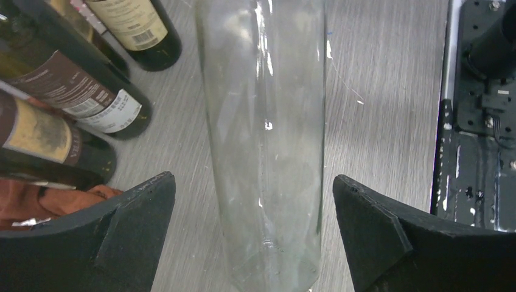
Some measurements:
[request] If this photo were flipped vertically, which side would the dark bottle located at (x=54, y=155) be on, right or left?
[reply] left
[request] From the camera's perspective, should a hand pushing the dark bottle located at (x=54, y=155) sideways away from the gripper start on its right or left side?
[reply] right
